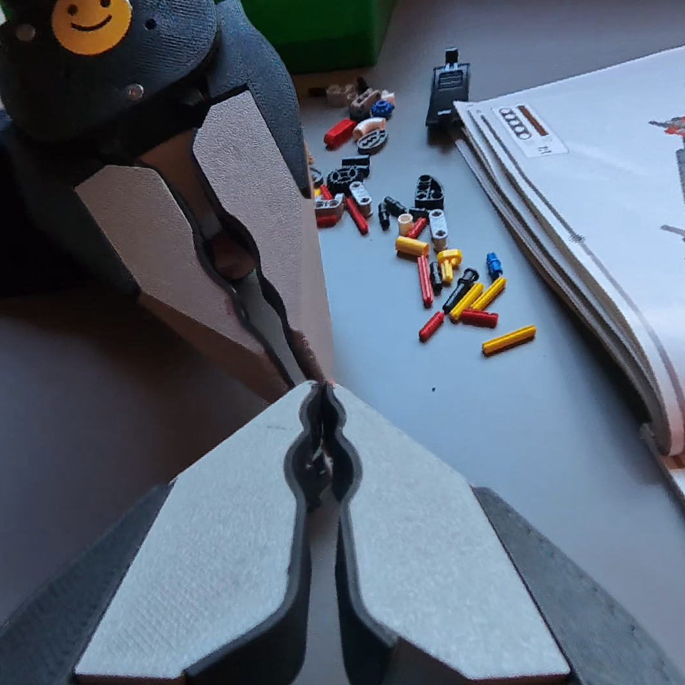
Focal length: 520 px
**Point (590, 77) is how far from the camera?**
36.2 centimetres.

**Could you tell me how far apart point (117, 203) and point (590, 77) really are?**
31.4 centimetres.

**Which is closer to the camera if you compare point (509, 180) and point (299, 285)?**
Point (299, 285).

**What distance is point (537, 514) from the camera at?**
17.1 centimetres.

